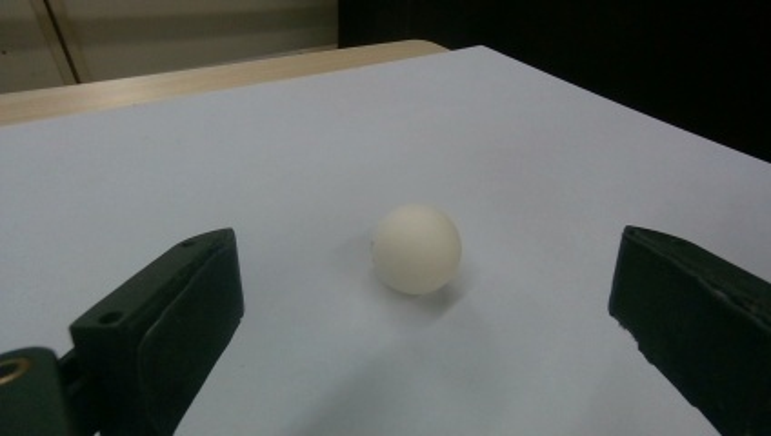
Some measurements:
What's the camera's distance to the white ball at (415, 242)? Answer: Estimated at 16 cm.
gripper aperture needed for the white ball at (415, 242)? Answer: I'd estimate 4 cm.
